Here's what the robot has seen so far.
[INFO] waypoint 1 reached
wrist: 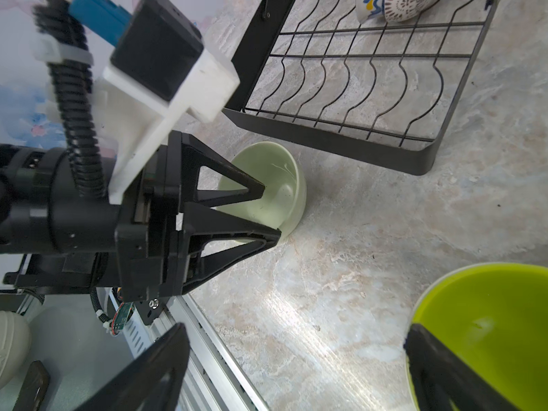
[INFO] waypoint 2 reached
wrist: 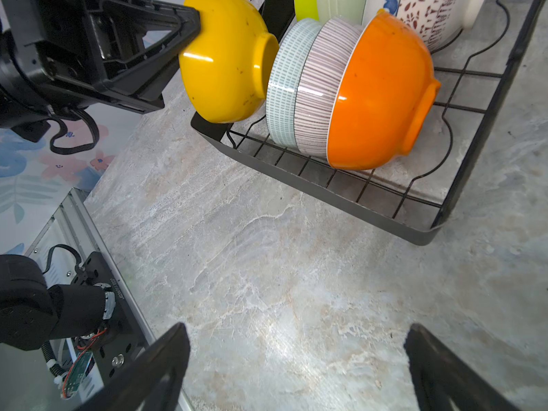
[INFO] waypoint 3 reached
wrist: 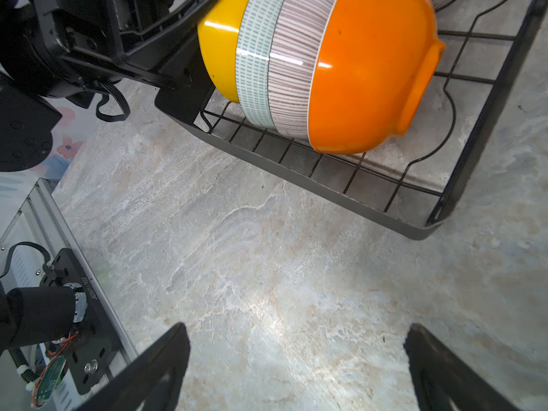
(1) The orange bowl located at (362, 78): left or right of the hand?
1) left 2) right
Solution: 2)
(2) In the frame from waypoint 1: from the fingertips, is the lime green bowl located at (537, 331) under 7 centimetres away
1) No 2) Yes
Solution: 1)
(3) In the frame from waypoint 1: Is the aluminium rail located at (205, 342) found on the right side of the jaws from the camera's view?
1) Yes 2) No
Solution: 2)
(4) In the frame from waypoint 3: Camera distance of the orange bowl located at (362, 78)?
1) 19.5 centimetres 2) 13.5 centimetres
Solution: 2)
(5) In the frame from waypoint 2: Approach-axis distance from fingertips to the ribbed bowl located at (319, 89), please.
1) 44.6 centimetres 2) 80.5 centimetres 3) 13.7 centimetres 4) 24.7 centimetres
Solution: 3)
